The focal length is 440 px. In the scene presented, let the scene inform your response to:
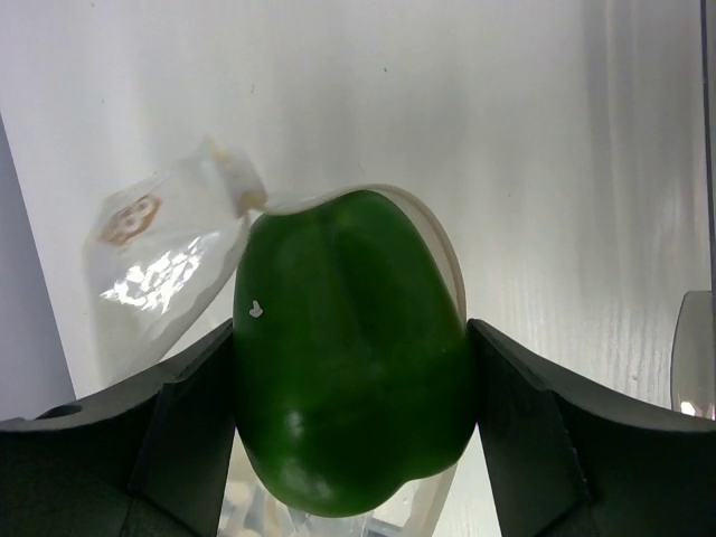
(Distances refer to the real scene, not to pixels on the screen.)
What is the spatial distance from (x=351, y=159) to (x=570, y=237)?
0.161 meters

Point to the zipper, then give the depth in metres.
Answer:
[439,242], 0.307 metres

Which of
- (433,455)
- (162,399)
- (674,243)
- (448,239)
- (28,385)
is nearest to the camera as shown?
(162,399)

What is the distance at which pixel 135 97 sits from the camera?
0.438 m

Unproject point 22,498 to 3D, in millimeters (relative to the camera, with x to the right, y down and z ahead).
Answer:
(-42, 28, 53)

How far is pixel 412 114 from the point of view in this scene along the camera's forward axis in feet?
0.969

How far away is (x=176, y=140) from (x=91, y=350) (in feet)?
1.204

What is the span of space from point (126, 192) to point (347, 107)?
0.951ft

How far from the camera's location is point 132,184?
18.69 inches

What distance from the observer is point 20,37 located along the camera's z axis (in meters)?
0.522

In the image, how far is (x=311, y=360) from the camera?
0.347ft

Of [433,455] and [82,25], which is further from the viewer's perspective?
[82,25]

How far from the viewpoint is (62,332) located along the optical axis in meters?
0.650

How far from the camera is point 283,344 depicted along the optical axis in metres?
0.109

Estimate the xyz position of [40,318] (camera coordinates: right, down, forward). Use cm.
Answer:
(-50.5, 7.1, 67.9)

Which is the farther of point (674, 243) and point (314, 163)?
point (314, 163)

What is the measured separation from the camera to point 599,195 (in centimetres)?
24.9

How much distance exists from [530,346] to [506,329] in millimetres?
19
